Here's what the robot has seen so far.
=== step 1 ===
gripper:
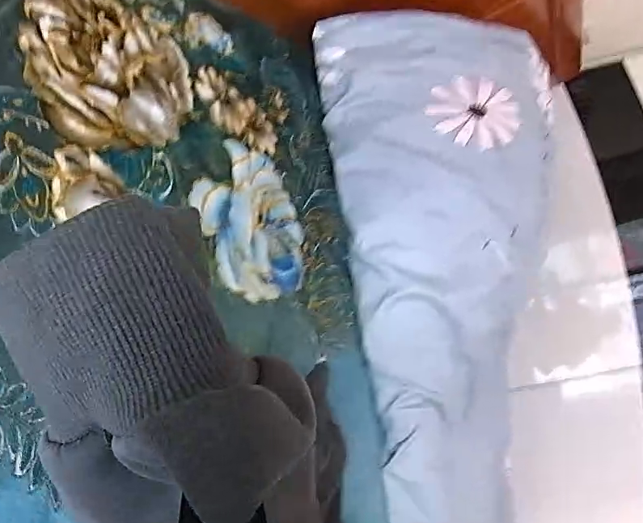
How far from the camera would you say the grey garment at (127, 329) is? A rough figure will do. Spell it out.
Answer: One hundred three millimetres.
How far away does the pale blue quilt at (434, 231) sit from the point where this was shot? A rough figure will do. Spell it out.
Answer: Seven hundred forty-four millimetres.
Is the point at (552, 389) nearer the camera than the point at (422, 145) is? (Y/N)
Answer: N.
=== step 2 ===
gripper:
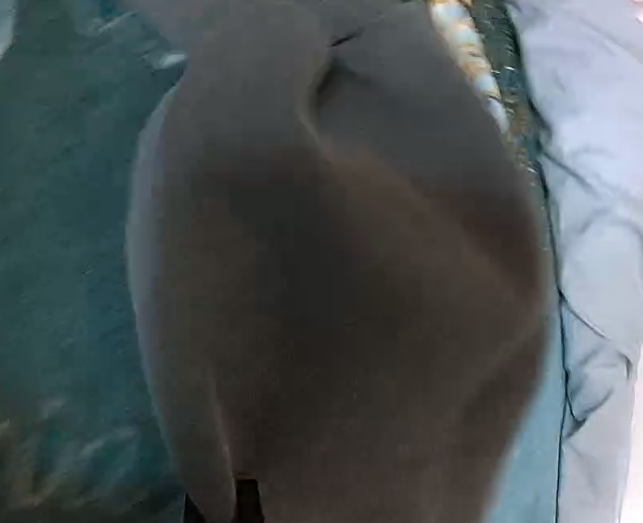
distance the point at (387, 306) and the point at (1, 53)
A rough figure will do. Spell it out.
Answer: One hundred thirty-one millimetres.
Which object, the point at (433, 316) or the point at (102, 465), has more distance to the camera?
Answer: The point at (433, 316).
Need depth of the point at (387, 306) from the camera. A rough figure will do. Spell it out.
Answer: One hundred sixty-one millimetres.
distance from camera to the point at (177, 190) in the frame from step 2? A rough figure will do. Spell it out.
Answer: One hundred twenty-one millimetres.
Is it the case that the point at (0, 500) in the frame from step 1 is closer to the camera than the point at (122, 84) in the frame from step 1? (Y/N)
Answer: Y.
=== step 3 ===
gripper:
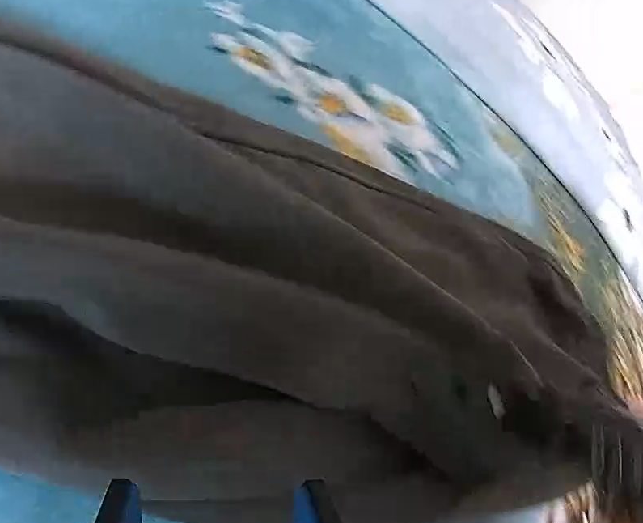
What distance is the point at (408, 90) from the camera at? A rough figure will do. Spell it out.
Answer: Four hundred thirteen millimetres.
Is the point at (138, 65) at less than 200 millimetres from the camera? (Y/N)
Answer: N.
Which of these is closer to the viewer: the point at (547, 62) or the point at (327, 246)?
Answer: The point at (327, 246).
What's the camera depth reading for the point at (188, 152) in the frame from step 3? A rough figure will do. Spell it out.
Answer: One hundred eighty millimetres.
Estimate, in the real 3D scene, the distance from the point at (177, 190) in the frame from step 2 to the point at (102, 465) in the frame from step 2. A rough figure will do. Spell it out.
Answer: Sixty-nine millimetres.
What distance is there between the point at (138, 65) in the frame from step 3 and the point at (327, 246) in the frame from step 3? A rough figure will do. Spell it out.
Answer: One hundred forty-three millimetres.
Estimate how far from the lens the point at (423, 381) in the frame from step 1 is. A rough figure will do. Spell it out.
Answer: Seven hundred ten millimetres.
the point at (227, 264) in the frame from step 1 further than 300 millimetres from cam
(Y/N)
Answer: Y.
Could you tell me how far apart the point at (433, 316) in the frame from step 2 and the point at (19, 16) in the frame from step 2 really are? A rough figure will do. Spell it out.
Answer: One hundred fifty-five millimetres.
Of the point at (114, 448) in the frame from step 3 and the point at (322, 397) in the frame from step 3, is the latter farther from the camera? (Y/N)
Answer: Y.
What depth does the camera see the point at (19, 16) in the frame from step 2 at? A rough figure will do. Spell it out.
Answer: Ninety-three millimetres.
